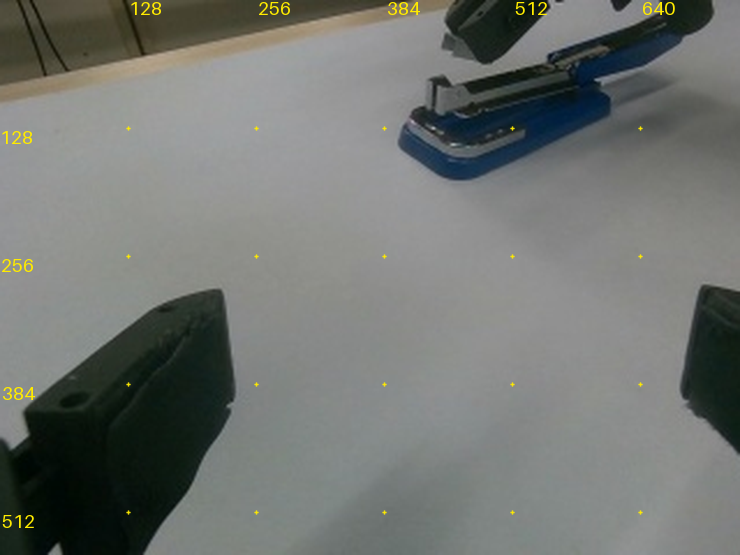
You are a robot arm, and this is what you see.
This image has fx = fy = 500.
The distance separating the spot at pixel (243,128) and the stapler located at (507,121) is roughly 15.2 centimeters.
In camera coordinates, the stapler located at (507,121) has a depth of 26.3 centimeters.
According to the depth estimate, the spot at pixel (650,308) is 18.8 centimeters from the camera.
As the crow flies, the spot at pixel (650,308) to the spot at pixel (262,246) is 16.2 centimeters.
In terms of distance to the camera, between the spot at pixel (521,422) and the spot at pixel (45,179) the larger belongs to the spot at pixel (45,179).
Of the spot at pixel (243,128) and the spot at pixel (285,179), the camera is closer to the spot at pixel (285,179).
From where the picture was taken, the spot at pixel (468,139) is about 25.0 centimeters away.
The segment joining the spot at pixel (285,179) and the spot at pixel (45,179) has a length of 12.2 centimeters.
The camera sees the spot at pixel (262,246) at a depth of 22.3 centimeters.
